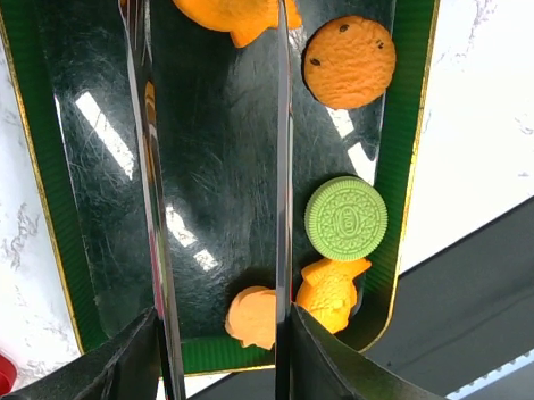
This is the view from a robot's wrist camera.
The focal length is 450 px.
- How far should you strafe to line up with the tray at column 59, row 28?
- 0.072 m to the left.
- Teleop check — nudging the hand 0.2 m forward, would it still be short of the tray at column 59, row 28? (Y/N)
- N.
